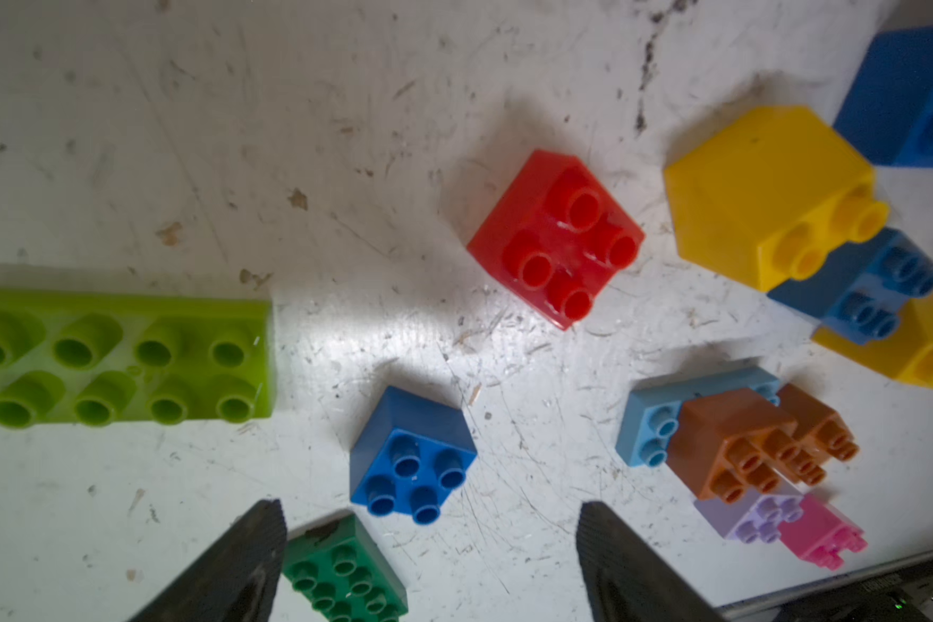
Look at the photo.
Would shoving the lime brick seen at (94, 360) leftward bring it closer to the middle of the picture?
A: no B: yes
A
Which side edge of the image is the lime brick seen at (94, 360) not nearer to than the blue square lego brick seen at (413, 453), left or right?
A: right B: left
A
